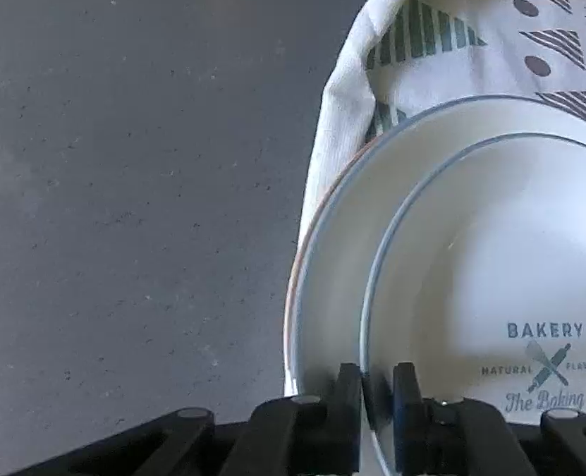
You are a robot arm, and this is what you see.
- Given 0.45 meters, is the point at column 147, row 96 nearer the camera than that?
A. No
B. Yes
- B.
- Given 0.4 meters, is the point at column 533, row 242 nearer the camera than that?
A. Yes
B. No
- A.
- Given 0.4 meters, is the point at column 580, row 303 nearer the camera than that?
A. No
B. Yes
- B.
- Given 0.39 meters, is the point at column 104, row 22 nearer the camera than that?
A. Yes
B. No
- A.
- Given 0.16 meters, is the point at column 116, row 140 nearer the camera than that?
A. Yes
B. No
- B.
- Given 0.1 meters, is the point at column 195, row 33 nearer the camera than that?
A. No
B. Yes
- A.
